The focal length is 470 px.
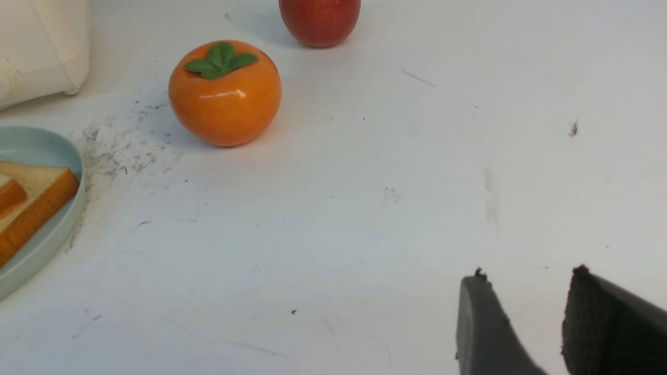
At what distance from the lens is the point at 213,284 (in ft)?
0.896

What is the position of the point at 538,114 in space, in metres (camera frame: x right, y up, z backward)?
(0.152, 0.064, -0.372)

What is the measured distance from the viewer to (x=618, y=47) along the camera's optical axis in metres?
0.441

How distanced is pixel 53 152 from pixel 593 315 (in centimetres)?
38.8

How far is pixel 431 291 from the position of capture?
259 millimetres

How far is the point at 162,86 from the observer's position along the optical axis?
1.459 feet

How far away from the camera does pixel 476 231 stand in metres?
0.288

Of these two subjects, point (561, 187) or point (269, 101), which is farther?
point (269, 101)

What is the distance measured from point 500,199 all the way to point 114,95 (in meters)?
0.352

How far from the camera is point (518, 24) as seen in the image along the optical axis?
1.601ft

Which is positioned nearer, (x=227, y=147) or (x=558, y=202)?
(x=558, y=202)

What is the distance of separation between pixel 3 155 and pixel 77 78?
0.309ft

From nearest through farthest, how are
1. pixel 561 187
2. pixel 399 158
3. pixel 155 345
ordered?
pixel 155 345 → pixel 561 187 → pixel 399 158

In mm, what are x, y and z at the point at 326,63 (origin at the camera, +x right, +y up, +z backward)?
(-16, 129, -457)

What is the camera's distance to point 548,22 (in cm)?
48.7

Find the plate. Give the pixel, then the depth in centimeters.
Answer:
(62,228), 30.8 centimeters

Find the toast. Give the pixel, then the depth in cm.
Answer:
[31, 203], 30.1 cm

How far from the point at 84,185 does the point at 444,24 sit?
0.377 m

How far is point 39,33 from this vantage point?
1.224ft
